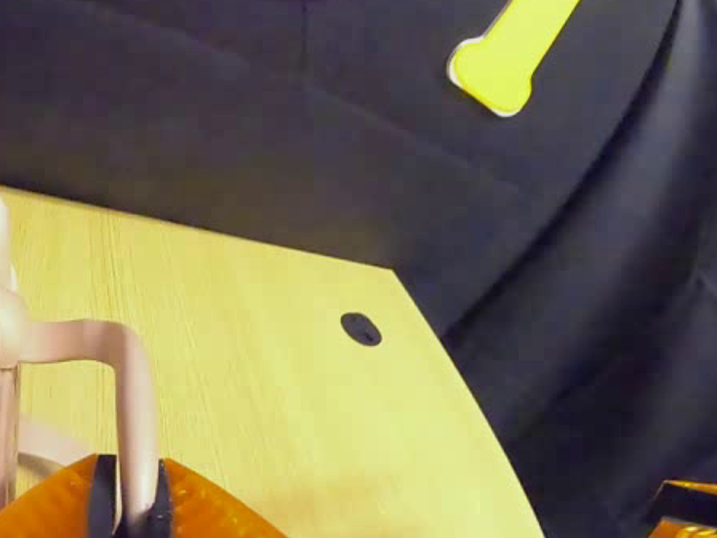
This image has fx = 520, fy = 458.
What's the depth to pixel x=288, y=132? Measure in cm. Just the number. 48.3
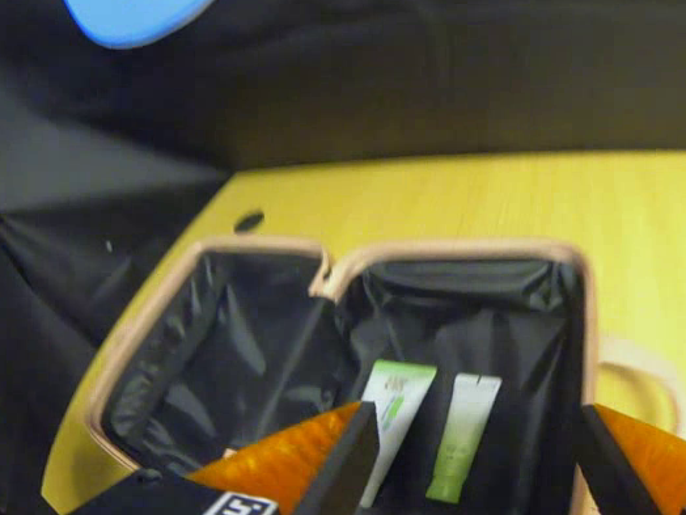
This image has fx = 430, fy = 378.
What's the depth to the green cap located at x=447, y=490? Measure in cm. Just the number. 25.0
